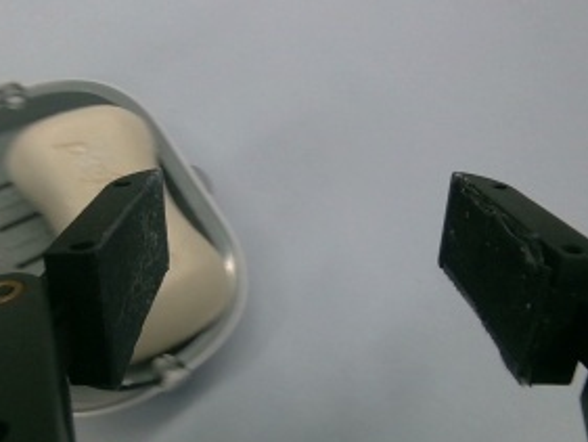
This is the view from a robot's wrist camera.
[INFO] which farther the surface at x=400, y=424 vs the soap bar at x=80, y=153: surface at x=400, y=424
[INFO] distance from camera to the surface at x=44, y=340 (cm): 6.1
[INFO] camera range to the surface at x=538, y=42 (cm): 26.3
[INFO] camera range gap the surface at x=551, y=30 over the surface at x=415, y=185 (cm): 4.1
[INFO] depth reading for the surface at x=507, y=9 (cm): 27.2
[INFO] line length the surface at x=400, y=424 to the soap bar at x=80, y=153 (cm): 16.3
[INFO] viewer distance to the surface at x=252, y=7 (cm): 25.0
